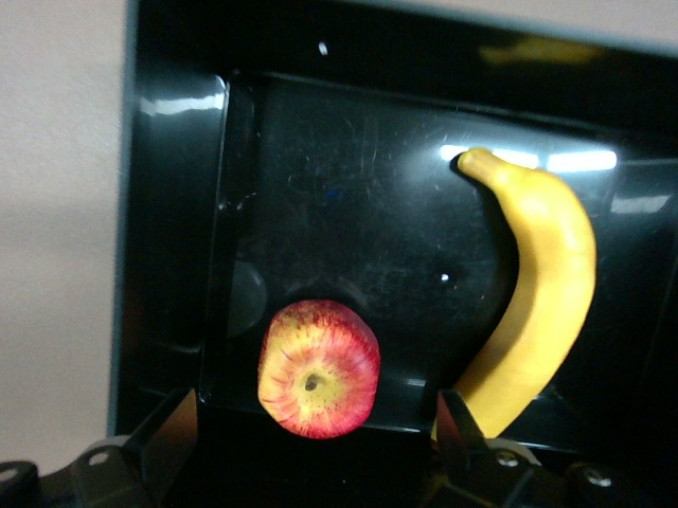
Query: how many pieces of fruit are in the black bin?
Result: There are two pieces of fruit in the bin.
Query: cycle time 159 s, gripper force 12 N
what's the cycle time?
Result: 159 s
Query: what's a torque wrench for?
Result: It tightens a fastener to a specific torque.
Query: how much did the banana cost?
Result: can't tell from the photo
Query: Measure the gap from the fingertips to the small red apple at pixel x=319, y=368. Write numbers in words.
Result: four centimetres
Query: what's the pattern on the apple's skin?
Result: red and yellow streaks
